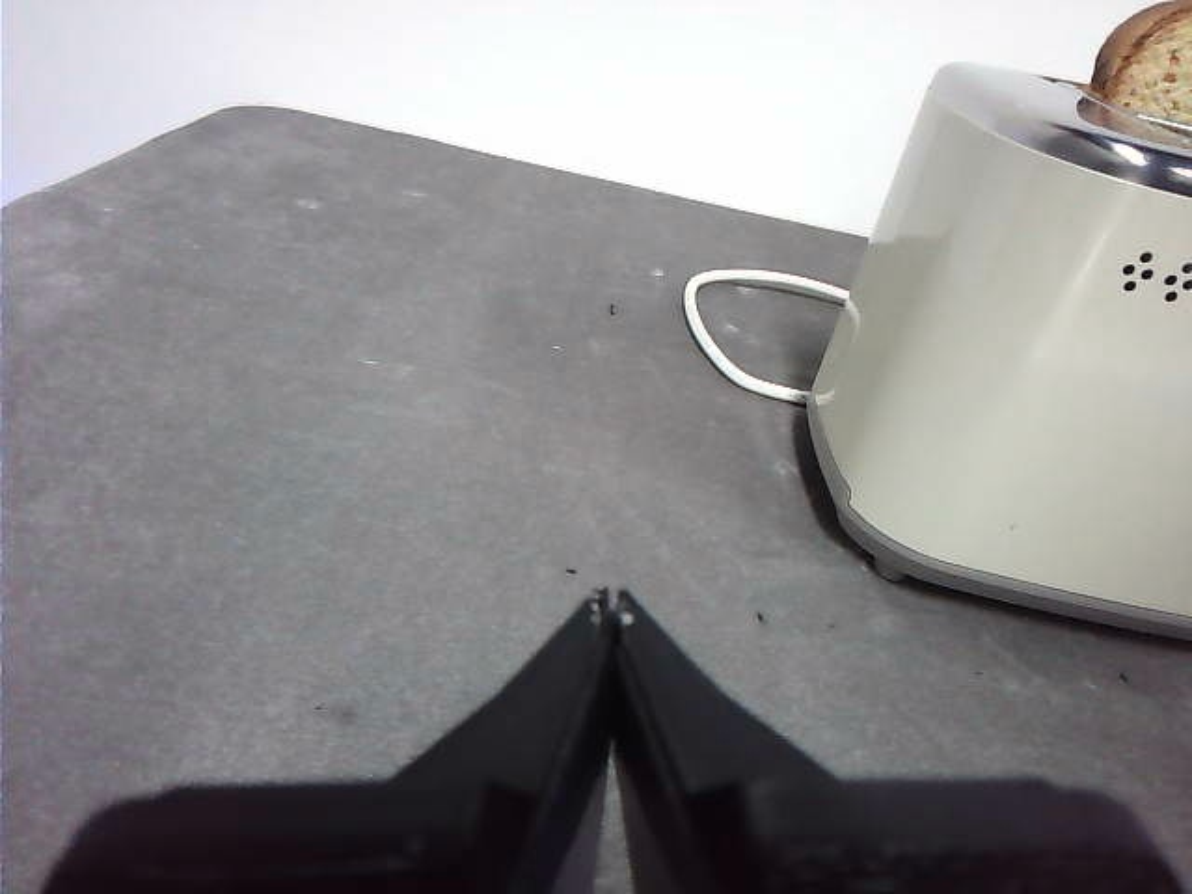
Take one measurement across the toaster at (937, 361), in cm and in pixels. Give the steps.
Actual size ~ 20.4 cm
Endpoints: (937, 73), (937, 585)
Apparent size = 585 - 73 = 512 px
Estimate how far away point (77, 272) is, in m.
0.423
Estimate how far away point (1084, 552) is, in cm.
31.5
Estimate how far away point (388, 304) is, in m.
0.464
